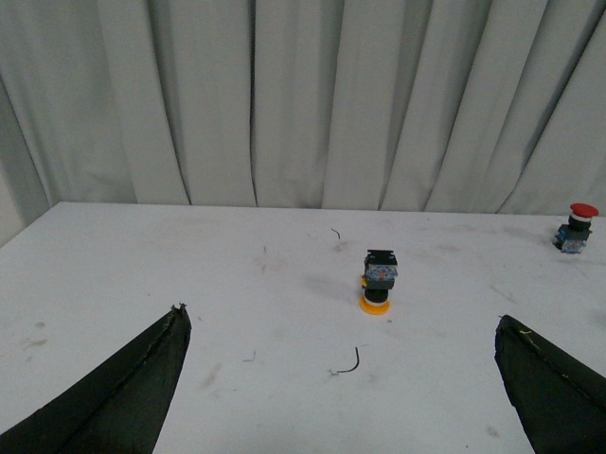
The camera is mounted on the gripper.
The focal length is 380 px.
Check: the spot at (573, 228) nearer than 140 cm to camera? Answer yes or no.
yes
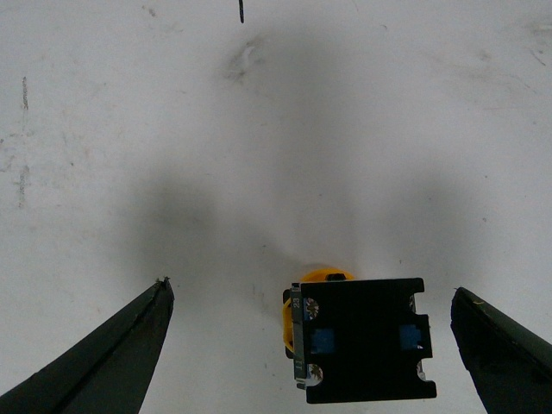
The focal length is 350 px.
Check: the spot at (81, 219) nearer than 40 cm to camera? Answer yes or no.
yes
